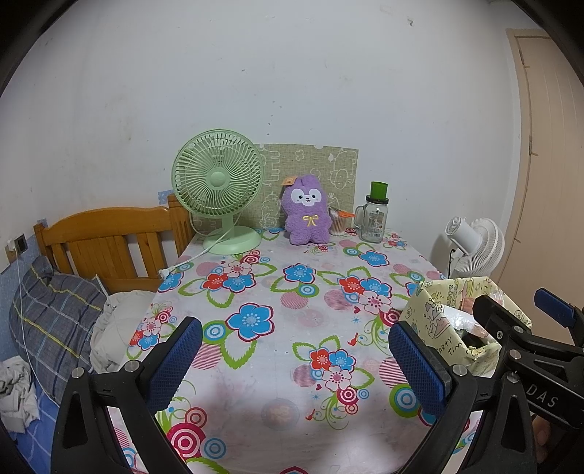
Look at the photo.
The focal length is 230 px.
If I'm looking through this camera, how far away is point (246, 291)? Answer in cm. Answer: 45.4 cm
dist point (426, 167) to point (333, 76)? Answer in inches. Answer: 19.5 in
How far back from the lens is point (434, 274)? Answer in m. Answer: 0.516 m
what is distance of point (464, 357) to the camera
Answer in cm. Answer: 18.6 cm
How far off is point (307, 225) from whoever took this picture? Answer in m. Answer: 0.633 m
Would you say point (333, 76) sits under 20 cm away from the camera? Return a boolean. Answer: false
